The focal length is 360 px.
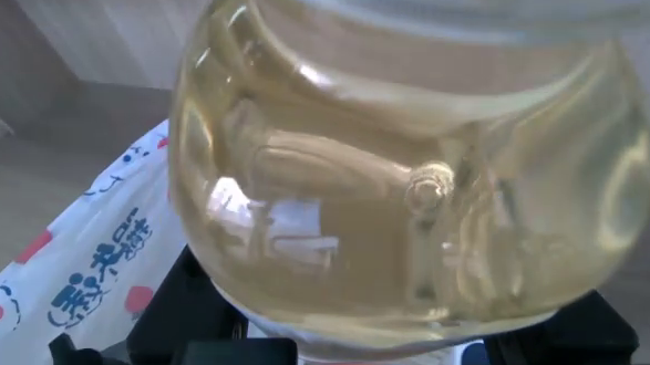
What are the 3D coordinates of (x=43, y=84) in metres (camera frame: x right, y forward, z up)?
(-0.463, 0.578, 0.161)

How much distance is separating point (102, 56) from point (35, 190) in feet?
0.79

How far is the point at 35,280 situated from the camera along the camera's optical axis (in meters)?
0.23

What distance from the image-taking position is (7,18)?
1.715 feet

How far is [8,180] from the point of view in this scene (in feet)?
1.78

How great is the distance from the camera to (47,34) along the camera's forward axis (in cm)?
56.7

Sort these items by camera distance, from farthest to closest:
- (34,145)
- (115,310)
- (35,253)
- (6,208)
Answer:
1. (34,145)
2. (6,208)
3. (115,310)
4. (35,253)

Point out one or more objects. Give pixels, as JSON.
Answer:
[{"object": "bottle", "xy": [411, 162]}]

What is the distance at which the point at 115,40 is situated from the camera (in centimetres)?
54.3

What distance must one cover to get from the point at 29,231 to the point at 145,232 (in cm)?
26.1

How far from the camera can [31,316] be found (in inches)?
8.67

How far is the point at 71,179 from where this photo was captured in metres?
0.52

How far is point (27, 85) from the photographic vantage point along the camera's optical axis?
55.9cm

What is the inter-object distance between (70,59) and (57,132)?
0.13m

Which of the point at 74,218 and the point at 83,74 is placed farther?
the point at 83,74

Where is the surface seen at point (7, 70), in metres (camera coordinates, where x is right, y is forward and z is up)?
(-0.485, 0.535, 0.171)

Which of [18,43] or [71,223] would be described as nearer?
[71,223]

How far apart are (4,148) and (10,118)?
0.05 meters
